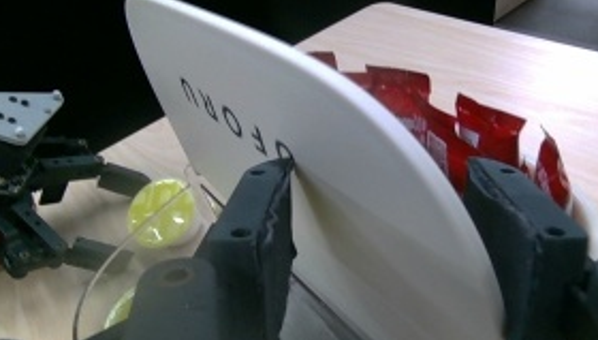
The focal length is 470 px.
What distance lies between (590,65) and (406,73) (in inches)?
13.38

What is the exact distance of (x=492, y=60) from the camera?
459mm

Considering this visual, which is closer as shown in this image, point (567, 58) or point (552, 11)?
point (567, 58)

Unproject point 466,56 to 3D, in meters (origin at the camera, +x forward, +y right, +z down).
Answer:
(0.479, 0.178, -0.120)

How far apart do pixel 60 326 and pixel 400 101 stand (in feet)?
0.961

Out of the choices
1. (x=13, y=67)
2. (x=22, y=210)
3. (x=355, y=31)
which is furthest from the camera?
(x=13, y=67)

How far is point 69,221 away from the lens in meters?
0.434

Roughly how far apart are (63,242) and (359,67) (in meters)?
0.337

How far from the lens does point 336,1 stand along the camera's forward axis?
1.023 m

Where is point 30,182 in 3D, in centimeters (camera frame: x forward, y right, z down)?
(35.9, -19.7, 0.9)

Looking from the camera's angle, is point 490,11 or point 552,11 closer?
point 490,11

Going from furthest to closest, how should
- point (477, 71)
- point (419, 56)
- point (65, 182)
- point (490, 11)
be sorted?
point (490, 11) > point (419, 56) > point (477, 71) > point (65, 182)

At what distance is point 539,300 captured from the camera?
68mm

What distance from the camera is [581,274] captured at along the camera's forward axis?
6.7cm

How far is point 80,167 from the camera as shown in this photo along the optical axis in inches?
15.49

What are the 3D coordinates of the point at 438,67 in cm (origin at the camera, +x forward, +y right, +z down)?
(47.5, 14.7, -10.7)

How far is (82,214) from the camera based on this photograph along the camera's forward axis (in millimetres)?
437

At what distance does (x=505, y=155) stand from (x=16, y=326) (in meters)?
0.357

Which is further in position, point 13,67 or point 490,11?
point 490,11

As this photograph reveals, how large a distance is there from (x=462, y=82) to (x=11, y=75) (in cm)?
67.3

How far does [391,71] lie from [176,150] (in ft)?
1.128

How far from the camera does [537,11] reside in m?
1.799

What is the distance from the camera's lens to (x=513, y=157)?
0.134 metres
